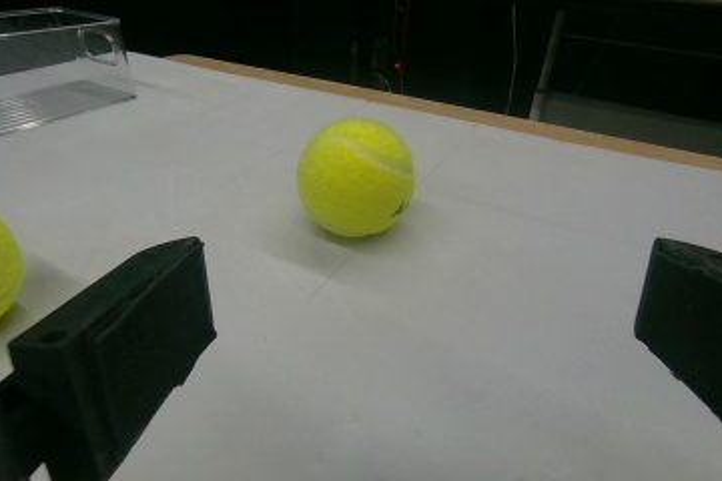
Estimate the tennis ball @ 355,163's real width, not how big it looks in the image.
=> I'd estimate 6.2 cm.
